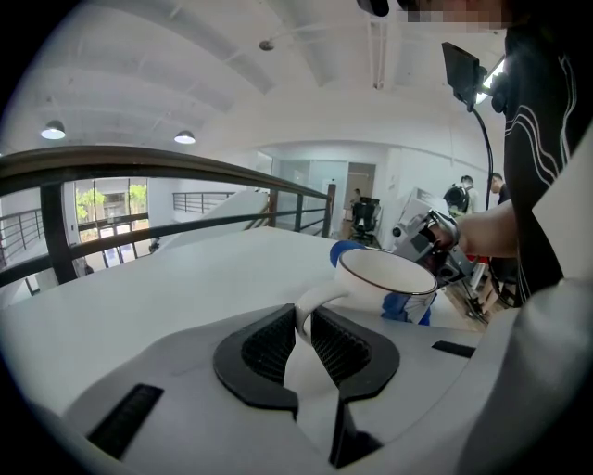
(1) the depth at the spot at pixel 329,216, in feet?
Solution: Close to 9.4 feet.
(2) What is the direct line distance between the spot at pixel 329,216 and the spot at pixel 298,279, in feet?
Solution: Around 8.9 feet, point to point.
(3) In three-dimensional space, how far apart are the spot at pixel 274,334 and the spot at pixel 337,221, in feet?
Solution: ~16.0 feet
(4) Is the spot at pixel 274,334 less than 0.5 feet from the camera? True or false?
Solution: true
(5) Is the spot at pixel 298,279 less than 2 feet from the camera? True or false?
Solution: true
